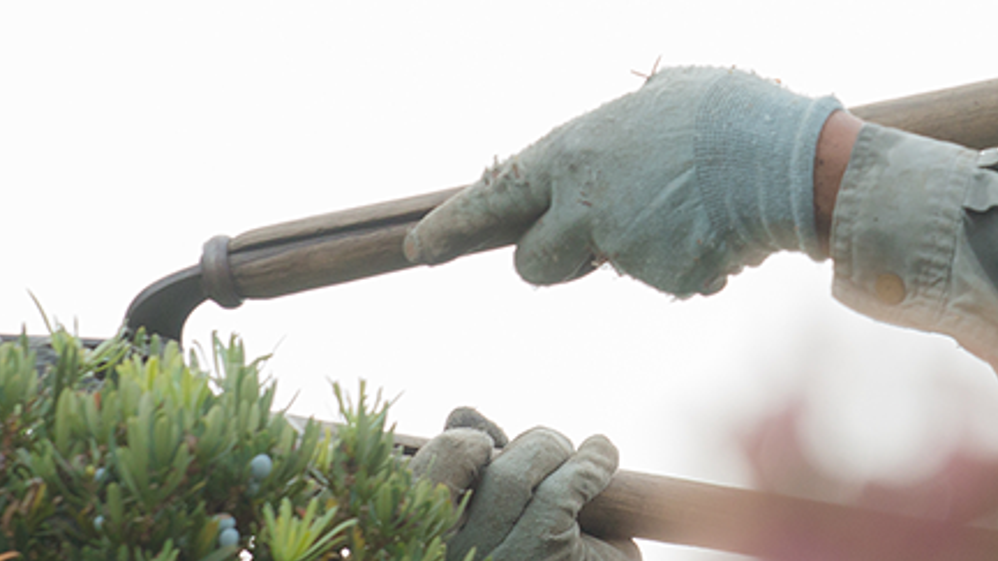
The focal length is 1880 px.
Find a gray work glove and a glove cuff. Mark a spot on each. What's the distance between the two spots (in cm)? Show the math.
Gray work glove: at (652, 188), depth: about 84.5 cm
Glove cuff: at (758, 165), depth: about 82.5 cm
Gap across the image: about 4.5 cm
Depth gap = 84.5 - 82.5 = 2.0 cm
Distance = sqrt(gap across the image^2 + depth gap^2) = sqrt(4.5^2 + 2.0^2) = 4.9 cm
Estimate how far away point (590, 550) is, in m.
0.877
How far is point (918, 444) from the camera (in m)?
0.852
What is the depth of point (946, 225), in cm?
78.5
